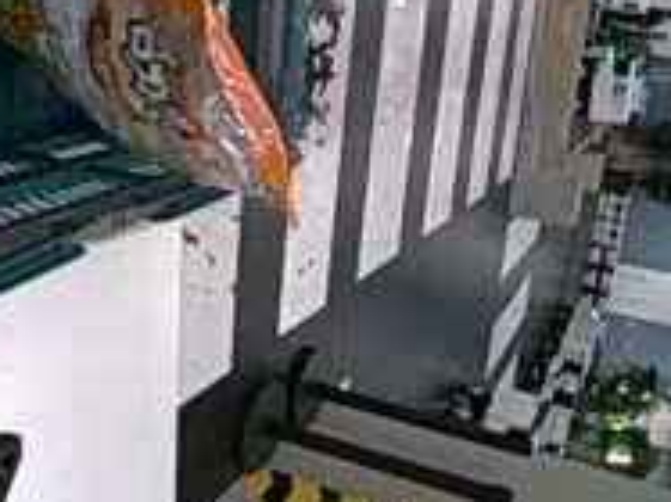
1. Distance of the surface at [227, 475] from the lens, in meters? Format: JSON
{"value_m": 2.641}
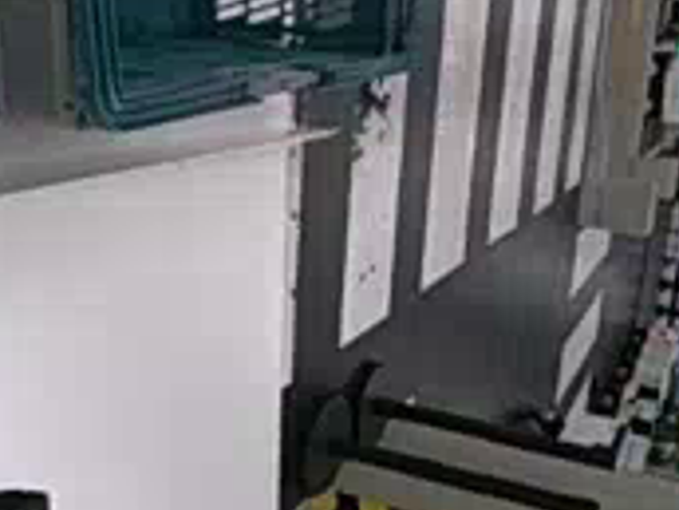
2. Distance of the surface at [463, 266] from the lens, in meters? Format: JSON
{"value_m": 3.988}
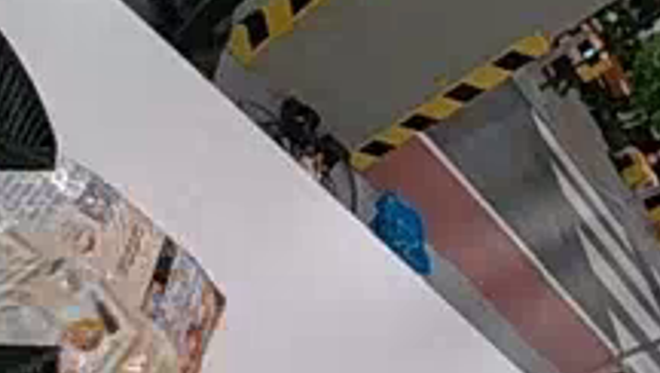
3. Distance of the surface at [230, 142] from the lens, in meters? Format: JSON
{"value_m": 0.547}
